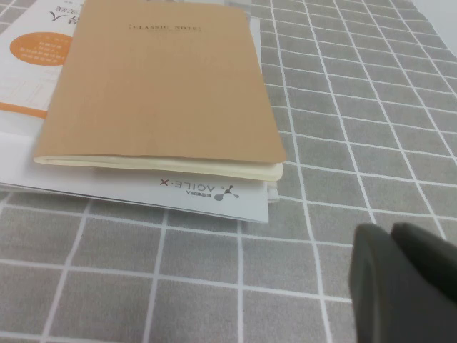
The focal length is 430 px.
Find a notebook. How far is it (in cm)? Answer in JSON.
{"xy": [161, 86], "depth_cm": 28.9}
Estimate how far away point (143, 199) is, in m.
0.25
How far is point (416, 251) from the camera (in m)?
0.10
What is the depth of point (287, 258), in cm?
26.5
